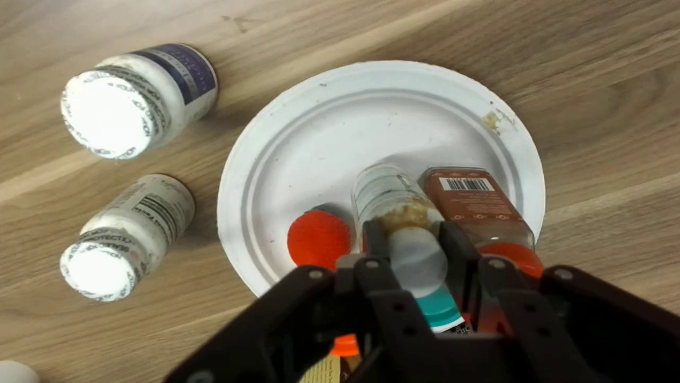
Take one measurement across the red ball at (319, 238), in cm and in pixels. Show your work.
True size ≈ 4.2 cm
Edge pixels: (287, 235), (350, 242)
Size in the image = √((350 − 287)² + (242 − 235)²) = 63 px
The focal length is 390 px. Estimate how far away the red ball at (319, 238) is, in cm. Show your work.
Distance from the camera = focal length × true size ÷ size in the image = 390 × 4.2 ÷ 63 = 26.0 cm
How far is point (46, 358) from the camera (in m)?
0.362
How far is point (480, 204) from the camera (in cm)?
21.3
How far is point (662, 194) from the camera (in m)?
0.270
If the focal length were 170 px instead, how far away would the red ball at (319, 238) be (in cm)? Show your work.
Distance from the camera = focal length × true size ÷ size in the image = 170 × 4.2 ÷ 63 = 11.3 cm
